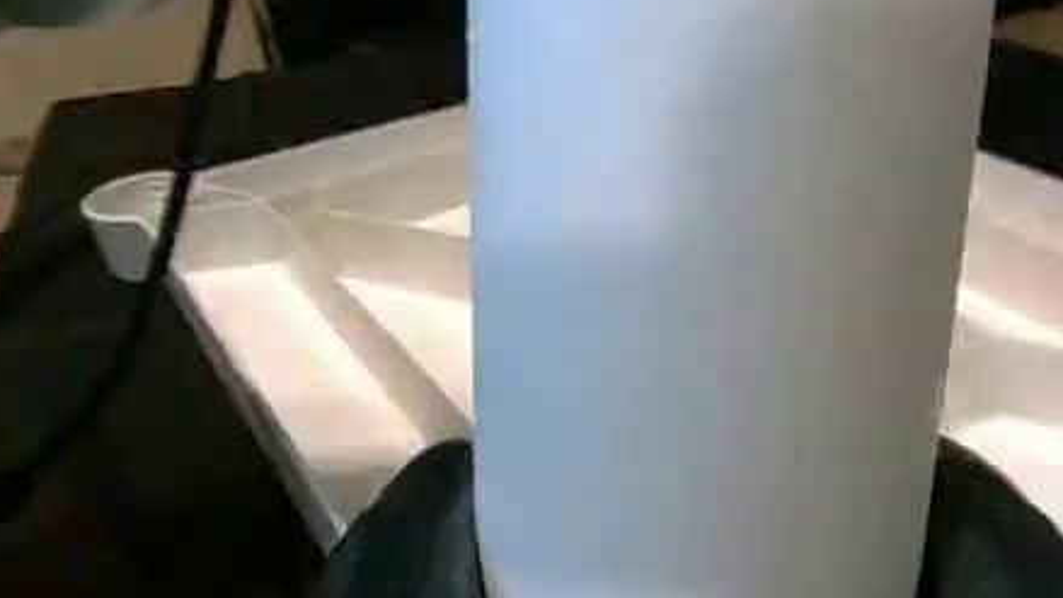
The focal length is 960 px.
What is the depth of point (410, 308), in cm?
40.6
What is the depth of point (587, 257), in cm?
6.8
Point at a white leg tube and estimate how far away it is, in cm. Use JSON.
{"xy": [732, 1], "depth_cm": 6.2}
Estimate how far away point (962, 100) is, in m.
0.071
